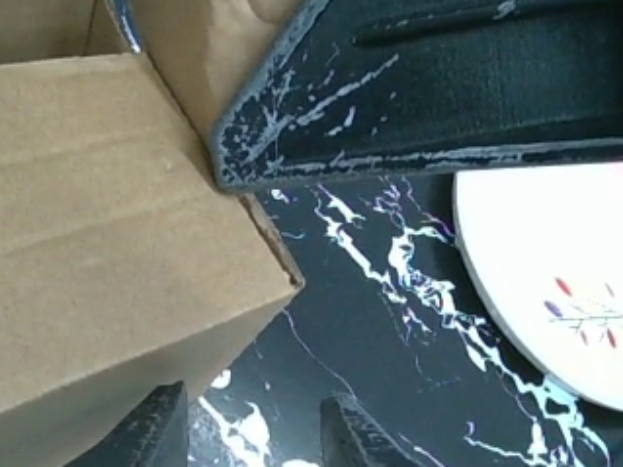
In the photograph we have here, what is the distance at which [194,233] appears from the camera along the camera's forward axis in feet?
0.453

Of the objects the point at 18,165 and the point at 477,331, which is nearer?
the point at 18,165

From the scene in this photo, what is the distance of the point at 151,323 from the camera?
0.123 meters

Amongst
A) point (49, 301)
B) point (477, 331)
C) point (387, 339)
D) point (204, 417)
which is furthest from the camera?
point (477, 331)

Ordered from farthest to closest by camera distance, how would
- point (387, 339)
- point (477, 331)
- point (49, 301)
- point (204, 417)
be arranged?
point (477, 331) > point (387, 339) > point (204, 417) > point (49, 301)

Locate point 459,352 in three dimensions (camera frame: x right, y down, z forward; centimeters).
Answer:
(7.8, 6.3, 40.0)

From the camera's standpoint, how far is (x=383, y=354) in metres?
0.377

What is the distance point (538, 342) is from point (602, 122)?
313mm

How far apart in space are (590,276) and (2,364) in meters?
0.419

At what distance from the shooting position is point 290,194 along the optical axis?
39.9cm

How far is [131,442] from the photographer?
0.357 feet

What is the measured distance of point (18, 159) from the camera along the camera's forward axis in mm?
126

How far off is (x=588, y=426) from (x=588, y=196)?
158 mm

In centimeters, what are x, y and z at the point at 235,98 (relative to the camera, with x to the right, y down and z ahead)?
(-1.4, -2.4, 13.9)

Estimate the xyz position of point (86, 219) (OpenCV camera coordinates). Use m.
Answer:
(-0.038, -0.002, 0.127)

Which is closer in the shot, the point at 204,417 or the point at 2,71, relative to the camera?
the point at 2,71

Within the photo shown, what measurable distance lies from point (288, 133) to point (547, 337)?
1.065ft

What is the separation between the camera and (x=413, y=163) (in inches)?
5.32

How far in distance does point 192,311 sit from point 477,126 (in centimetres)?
5.7

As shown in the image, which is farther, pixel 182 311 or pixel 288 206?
pixel 288 206

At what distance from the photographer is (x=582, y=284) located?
1.512 ft

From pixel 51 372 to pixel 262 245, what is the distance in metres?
0.050

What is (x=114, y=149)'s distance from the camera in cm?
13.8
